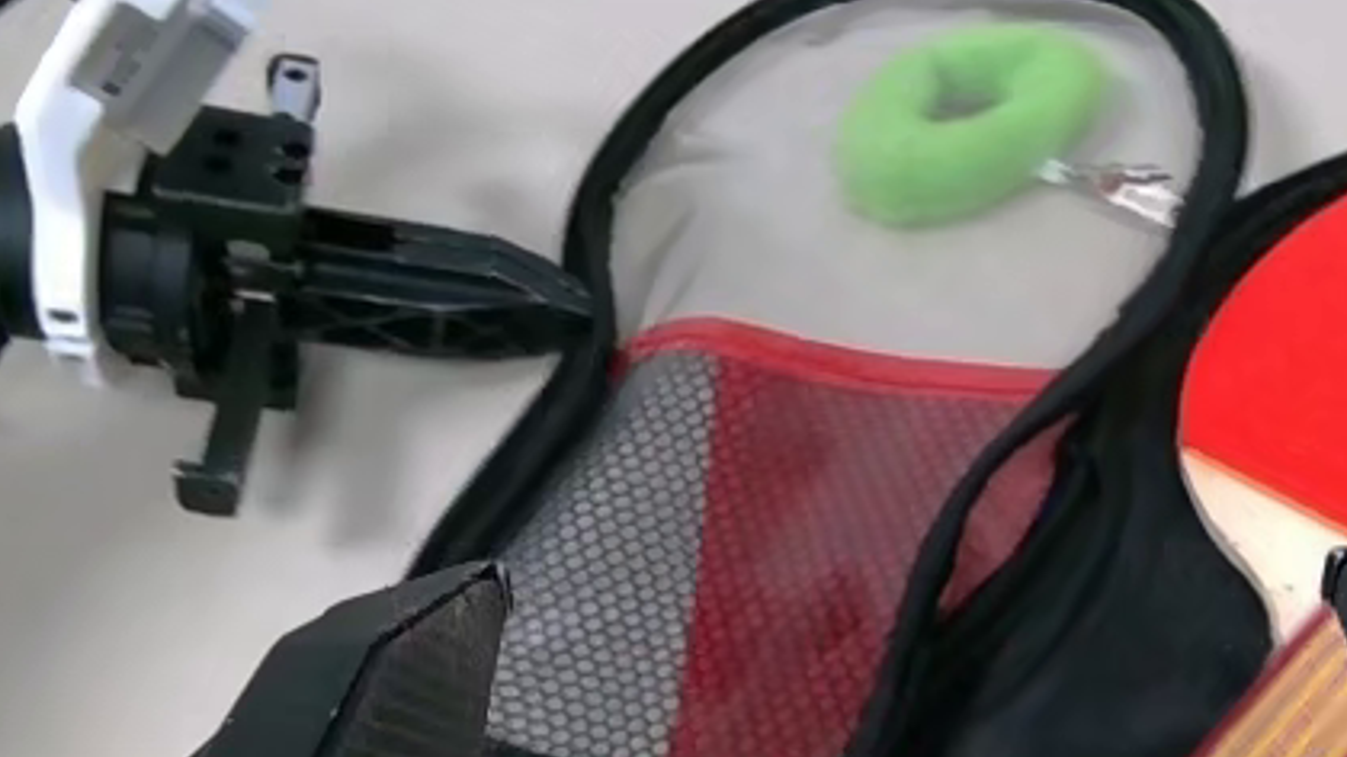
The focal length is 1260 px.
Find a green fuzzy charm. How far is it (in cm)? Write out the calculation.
Pixel: (950, 129)
Edge pixels: (839, 174), (1102, 65)
Span in the image = sqrt((1102 - 839)^2 + (174 - 65)^2) = 285 px
Real span: about 7.7 cm
Distance = focal length * real span / span in the image = 1260 * 7.7 / 285 = 34.0 cm
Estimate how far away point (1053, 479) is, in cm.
26.8
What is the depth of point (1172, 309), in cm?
29.0
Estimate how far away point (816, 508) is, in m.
0.278
